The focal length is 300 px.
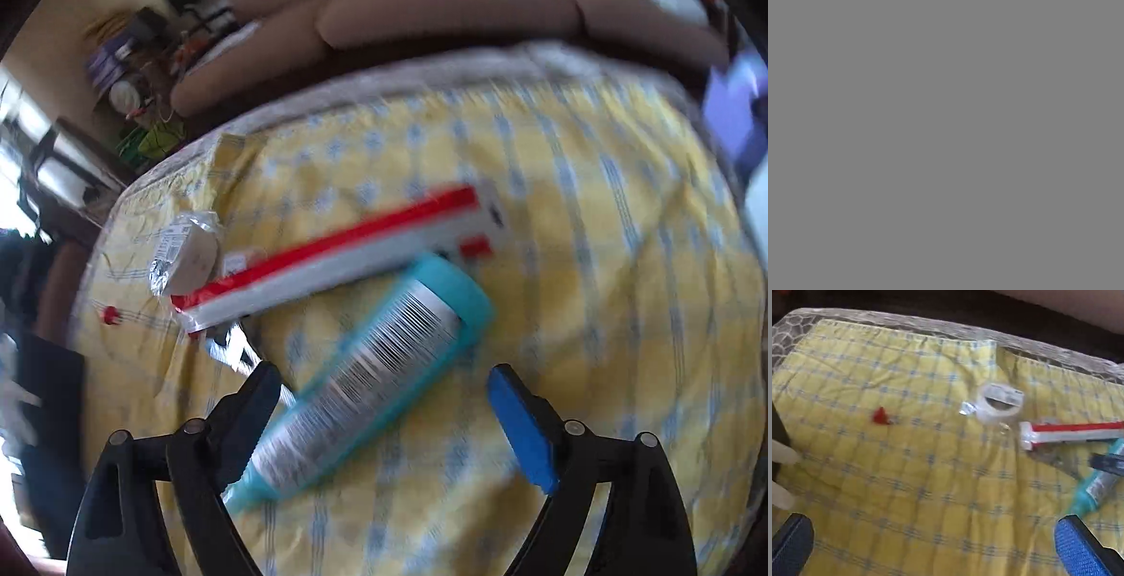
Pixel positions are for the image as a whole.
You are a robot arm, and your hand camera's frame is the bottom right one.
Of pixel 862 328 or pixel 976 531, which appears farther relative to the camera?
pixel 862 328

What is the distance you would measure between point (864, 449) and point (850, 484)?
48 millimetres

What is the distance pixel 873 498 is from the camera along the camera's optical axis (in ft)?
0.989

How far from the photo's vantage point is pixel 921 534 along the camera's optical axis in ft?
0.933

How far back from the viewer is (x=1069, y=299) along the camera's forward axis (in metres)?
0.867

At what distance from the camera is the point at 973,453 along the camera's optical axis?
0.353 meters

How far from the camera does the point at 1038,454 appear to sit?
0.365 m

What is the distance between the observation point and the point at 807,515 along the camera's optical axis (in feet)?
0.909

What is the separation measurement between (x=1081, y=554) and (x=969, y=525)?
0.219 meters

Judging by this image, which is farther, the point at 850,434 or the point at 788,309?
the point at 788,309

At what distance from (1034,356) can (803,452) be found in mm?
405

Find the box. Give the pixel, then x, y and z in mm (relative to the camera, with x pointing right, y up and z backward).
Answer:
(1072, 434), at (165, -2, -364)

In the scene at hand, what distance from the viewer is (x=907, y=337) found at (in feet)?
1.586

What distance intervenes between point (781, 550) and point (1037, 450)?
0.336m

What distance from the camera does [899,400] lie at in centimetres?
39.3

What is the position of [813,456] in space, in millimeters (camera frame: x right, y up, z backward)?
(-158, -28, -321)

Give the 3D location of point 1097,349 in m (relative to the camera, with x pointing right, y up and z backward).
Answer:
(0.566, 0.310, -0.982)

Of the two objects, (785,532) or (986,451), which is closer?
(785,532)

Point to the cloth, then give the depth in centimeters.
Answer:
(922, 543), 27.9 centimeters
